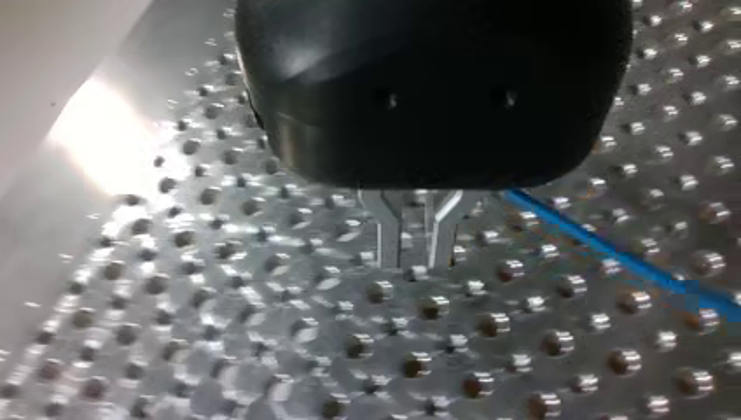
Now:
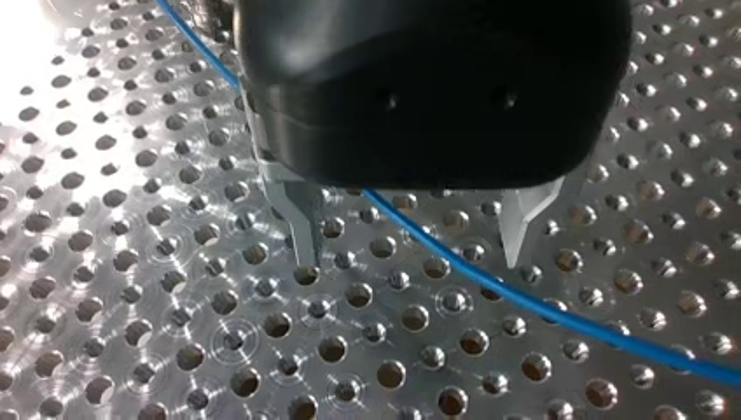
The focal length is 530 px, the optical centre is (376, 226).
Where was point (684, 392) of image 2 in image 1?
out of view
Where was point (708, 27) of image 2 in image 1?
out of view
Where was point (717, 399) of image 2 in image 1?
out of view
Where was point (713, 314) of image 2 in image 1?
out of view
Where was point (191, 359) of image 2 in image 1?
[415, 366]
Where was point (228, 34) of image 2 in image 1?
hidden
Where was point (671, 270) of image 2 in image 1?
out of view
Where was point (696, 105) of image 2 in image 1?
out of view
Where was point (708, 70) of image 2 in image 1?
out of view
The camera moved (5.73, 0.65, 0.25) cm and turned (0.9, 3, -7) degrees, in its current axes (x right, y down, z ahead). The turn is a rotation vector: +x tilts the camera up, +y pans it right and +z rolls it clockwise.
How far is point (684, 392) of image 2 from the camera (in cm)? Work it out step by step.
Same point in image 1: out of view, so can't triangulate
Estimated depth: about 16.1 cm
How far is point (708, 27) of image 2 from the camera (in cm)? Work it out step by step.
Same point in image 1: out of view, so can't triangulate
Estimated depth: about 23.9 cm
